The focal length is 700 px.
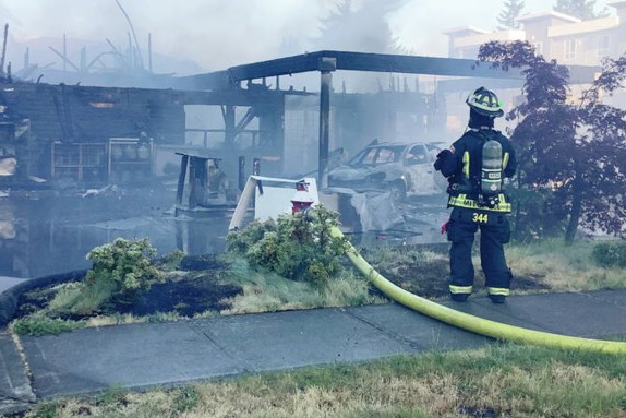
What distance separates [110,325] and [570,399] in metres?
3.41

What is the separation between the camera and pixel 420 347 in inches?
203

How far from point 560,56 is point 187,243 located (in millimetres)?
40777

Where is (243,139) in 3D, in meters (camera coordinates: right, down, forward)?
(-2.78, -2.82, 28.14)

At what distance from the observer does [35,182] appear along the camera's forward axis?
73.8 feet

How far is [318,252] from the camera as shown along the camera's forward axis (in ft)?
22.9

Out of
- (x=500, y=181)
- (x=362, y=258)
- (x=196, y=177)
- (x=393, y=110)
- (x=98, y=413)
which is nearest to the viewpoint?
(x=98, y=413)

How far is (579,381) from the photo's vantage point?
433cm

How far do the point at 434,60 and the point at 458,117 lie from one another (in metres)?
20.9

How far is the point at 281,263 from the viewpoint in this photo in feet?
22.5

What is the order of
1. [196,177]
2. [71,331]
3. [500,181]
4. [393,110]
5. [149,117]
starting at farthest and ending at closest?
[393,110] > [149,117] > [196,177] > [500,181] > [71,331]

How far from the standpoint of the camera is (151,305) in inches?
244

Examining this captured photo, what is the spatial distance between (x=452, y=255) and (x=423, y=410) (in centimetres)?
304

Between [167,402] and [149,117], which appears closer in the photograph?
[167,402]

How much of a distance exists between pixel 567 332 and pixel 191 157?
37.5ft

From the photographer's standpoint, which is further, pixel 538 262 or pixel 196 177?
pixel 196 177

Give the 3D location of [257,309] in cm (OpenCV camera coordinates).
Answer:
(-47, 86, 613)

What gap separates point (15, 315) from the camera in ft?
19.2

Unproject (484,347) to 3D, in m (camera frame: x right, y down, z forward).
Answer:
(1.24, 1.00, 5.14)

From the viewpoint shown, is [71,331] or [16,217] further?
[16,217]

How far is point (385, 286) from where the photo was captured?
263 inches

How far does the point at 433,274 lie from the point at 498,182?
5.16 ft

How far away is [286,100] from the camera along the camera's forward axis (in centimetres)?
2790
